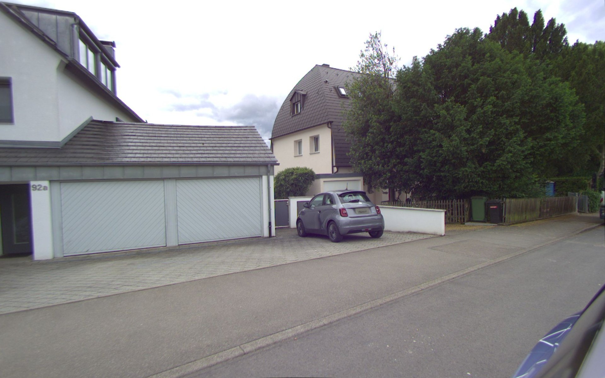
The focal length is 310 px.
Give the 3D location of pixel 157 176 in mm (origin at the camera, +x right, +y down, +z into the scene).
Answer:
(-4444, -281, 9879)

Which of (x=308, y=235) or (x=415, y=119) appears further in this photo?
(x=415, y=119)

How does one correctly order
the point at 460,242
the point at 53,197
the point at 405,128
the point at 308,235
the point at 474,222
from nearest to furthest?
1. the point at 460,242
2. the point at 53,197
3. the point at 308,235
4. the point at 474,222
5. the point at 405,128

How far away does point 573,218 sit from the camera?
49.3 ft

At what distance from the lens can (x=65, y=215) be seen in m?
9.02

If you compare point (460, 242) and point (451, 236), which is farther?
point (451, 236)

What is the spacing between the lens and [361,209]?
8900 mm

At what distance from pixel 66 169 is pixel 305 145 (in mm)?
15849

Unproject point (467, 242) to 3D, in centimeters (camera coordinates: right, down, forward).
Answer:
(443, 145, 822)

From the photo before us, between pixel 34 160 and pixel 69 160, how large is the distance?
2.60ft

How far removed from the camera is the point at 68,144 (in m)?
9.89

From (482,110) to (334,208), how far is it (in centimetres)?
692

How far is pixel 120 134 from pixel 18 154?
3.08 m

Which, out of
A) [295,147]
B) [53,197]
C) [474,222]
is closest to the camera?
[53,197]

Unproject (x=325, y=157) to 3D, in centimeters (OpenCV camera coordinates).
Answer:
(178, -174, 2057)

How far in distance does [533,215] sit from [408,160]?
5.76 meters

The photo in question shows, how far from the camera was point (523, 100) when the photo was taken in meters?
11.8

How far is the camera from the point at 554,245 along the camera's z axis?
8.28 metres

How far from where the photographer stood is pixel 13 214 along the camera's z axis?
31.2ft

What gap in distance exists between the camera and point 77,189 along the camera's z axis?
9.12m

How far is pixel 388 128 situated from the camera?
51.6 ft

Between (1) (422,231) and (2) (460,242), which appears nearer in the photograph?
(2) (460,242)

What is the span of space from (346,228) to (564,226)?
359 inches
